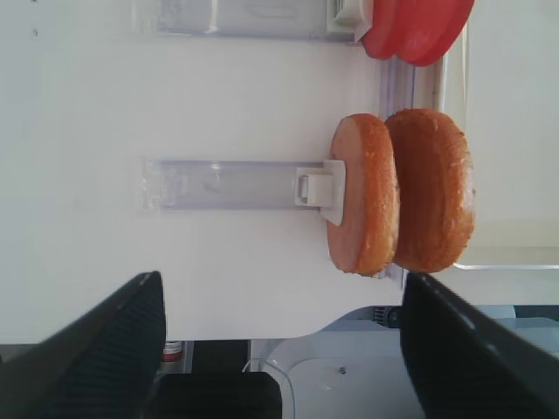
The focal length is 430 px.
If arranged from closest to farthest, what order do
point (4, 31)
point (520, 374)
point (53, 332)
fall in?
1. point (520, 374)
2. point (4, 31)
3. point (53, 332)

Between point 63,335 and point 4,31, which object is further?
point 4,31

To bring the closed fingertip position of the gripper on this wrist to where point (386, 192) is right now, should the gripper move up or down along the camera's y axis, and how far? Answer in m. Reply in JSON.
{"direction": "up", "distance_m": 0.027}

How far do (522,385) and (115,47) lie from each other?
0.930 feet

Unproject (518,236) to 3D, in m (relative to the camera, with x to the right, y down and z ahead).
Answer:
(0.180, 0.035, 0.327)

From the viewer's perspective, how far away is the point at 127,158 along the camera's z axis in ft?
0.937

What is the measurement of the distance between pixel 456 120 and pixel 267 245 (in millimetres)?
162

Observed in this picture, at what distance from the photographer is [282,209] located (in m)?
0.301

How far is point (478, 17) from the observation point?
30.5 cm

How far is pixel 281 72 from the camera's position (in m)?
0.292

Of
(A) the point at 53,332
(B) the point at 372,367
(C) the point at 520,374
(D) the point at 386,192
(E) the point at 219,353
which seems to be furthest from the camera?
(B) the point at 372,367

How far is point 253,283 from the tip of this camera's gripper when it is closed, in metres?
0.189

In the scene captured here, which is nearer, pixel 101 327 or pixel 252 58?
pixel 101 327

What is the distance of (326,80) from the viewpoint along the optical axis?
0.972 ft

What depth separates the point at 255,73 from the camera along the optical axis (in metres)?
0.290

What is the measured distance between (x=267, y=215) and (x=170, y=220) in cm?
6.7

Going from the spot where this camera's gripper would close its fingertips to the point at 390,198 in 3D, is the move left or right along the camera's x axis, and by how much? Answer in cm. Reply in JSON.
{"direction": "right", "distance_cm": 5.2}

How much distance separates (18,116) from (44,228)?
7.4 cm

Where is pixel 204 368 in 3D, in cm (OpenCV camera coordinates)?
(-5.6, 13.2, 31.7)

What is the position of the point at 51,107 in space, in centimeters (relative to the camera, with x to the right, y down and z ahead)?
(-14.7, -5.3, 27.7)

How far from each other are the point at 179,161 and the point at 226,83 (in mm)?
62

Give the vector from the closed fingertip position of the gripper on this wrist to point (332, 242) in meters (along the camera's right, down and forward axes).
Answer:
(0.031, 0.004, 0.144)

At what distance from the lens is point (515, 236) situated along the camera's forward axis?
1.071 feet

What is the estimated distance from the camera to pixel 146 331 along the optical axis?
0.104 m

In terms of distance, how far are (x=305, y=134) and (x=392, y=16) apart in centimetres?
9.5

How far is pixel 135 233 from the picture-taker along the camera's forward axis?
11.47 inches

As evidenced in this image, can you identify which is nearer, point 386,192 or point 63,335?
point 63,335
